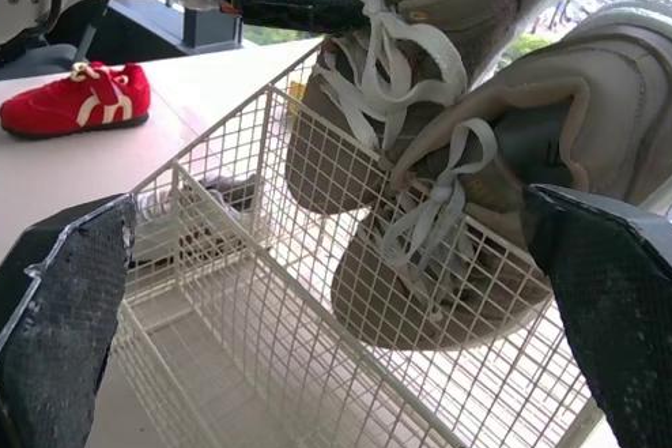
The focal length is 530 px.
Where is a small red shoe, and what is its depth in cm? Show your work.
Position in the image: (76, 93)
Edges: (70, 73), (79, 133)
Size in pixels = √((79 - 70)² + (133 - 73)²) = 61 px
True size ≈ 6.6 cm
Depth = focal length · true size / size in pixels = 530 · 6.6 / 61 = 57.3 cm
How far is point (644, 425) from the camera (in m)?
0.07
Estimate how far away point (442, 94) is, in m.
0.23
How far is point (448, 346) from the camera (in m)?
0.29
